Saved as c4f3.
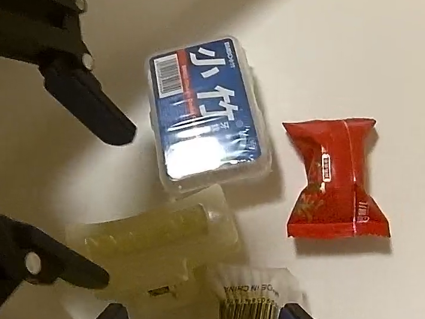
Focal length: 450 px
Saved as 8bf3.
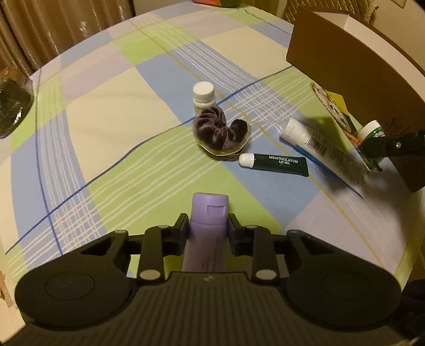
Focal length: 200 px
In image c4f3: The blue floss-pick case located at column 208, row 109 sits 23 cm from the camera.
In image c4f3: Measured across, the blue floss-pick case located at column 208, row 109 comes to 6 cm.
